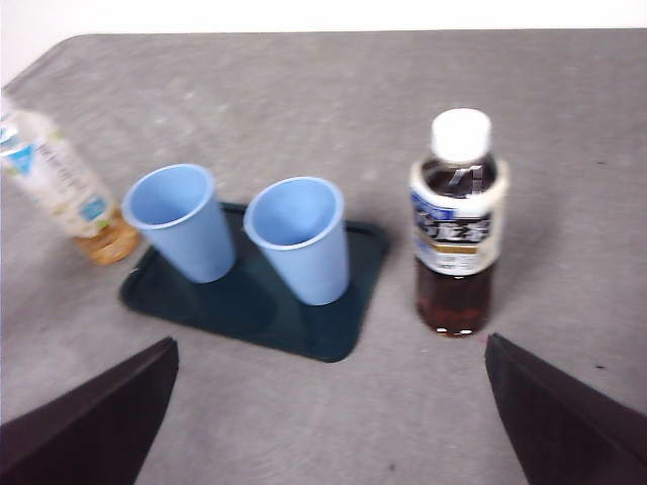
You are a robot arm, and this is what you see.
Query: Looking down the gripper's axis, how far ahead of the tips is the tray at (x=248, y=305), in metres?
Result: Approx. 0.294 metres.
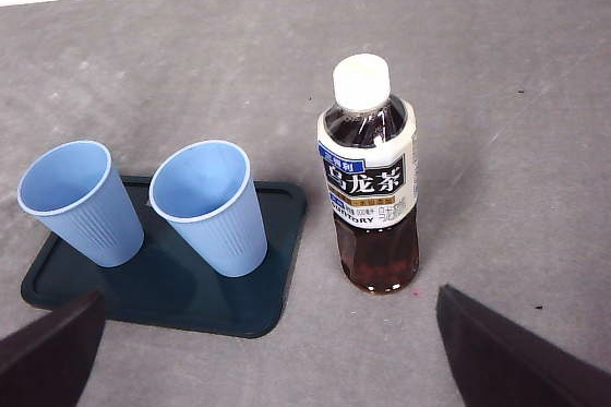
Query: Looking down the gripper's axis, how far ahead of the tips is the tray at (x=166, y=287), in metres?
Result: Approx. 0.279 metres.
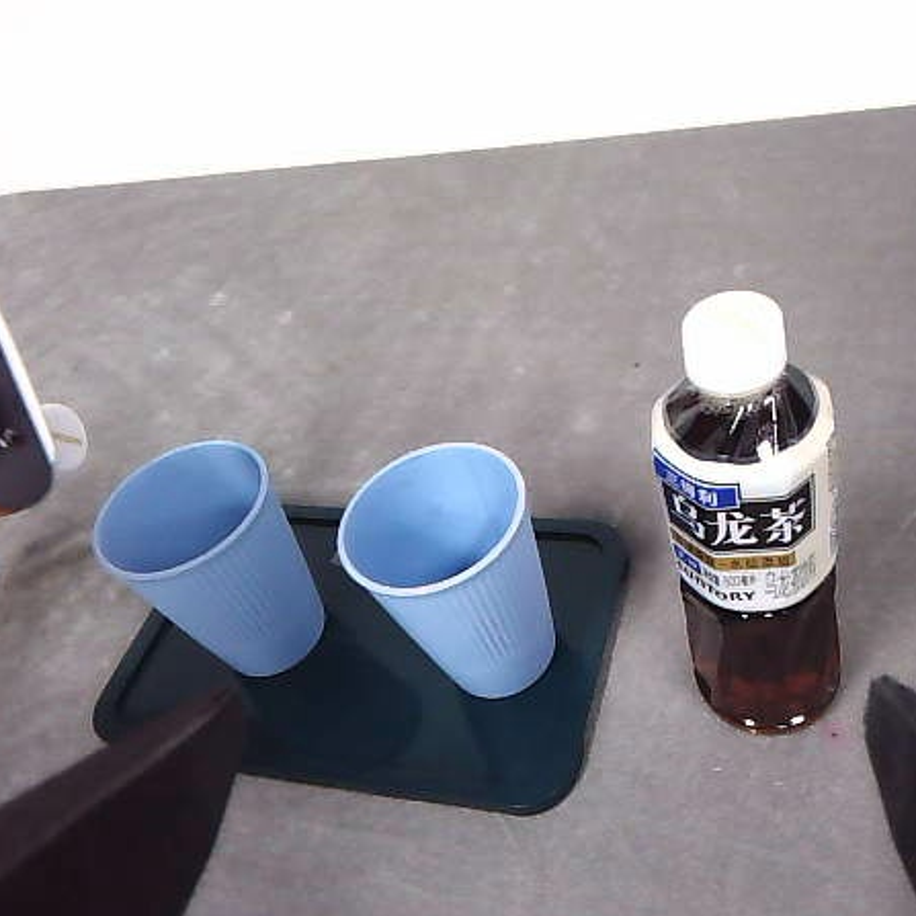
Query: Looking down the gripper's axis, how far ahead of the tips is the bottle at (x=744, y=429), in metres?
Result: Approx. 0.164 metres.
